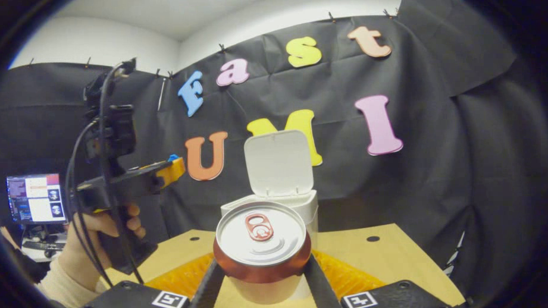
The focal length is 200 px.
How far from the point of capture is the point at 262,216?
11.7 centimetres

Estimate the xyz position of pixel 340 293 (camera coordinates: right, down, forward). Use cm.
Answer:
(3.5, 7.8, 6.6)

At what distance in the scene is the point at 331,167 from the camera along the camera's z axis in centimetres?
81.6

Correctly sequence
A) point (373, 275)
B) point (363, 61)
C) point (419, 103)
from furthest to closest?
point (363, 61)
point (419, 103)
point (373, 275)

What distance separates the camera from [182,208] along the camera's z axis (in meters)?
1.070

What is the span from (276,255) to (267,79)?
104.6 cm

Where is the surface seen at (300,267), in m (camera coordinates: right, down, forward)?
(0.018, 0.081, 0.099)

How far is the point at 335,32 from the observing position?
33.93 inches

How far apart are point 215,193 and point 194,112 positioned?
1.970 feet

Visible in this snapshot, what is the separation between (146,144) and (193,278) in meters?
1.284

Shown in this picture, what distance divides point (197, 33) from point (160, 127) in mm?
1572

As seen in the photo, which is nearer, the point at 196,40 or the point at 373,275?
the point at 373,275

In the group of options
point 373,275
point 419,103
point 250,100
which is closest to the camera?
point 373,275

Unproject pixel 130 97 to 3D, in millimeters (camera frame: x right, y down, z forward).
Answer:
(-1002, -483, 1001)

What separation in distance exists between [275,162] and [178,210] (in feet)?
3.008

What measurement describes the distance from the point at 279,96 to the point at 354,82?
0.395 m

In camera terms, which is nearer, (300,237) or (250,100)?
(300,237)

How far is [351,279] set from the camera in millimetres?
79

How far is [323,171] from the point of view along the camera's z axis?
2.719ft

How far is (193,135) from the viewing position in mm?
1099

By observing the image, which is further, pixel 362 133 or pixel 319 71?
pixel 319 71

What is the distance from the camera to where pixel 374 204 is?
2.429 feet

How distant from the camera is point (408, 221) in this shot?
66.6 cm
